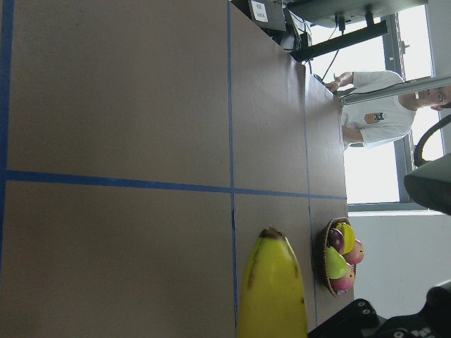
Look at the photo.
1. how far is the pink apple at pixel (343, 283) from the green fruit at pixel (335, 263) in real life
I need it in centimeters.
My estimate is 9 cm.
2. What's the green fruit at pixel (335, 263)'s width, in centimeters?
Close to 6 cm.
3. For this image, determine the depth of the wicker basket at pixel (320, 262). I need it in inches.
The wicker basket at pixel (320, 262) sits about 37 in away.
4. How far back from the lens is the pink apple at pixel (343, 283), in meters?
Approximately 0.94 m.
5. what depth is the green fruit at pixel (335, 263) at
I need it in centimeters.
The camera is 90 cm from the green fruit at pixel (335, 263).
